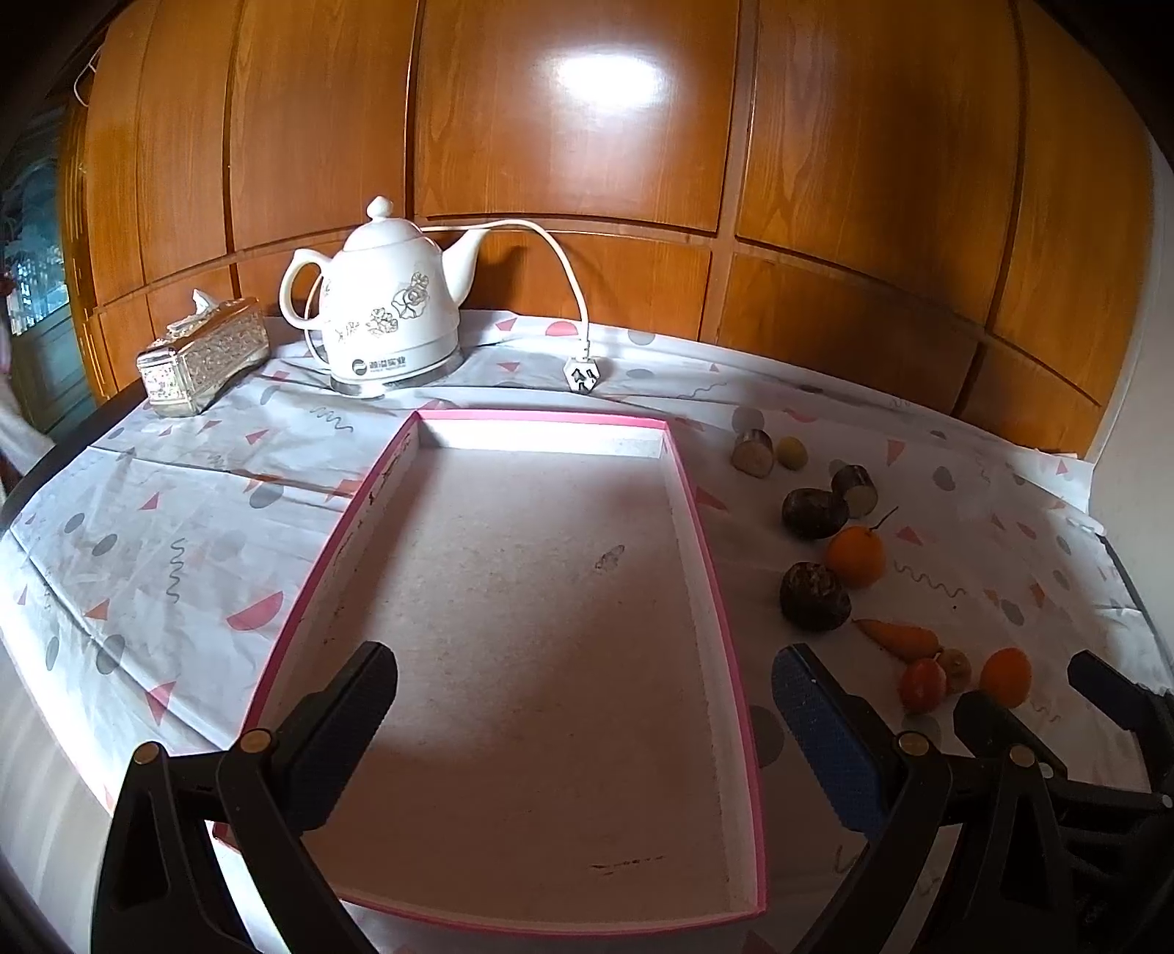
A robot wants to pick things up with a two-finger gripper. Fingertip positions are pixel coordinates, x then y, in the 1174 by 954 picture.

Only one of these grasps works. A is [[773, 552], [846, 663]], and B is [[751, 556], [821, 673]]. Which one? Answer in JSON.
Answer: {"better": "A", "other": "slips"}

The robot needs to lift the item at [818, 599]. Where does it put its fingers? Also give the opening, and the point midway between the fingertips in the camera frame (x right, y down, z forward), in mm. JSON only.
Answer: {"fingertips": [[765, 572], [857, 634]], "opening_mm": 67, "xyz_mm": [130, 53, 228]}

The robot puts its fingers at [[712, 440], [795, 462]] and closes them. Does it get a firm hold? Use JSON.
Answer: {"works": true}

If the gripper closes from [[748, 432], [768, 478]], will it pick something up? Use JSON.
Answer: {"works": true}

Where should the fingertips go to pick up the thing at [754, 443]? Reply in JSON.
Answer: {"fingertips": [[724, 437], [787, 470]]}

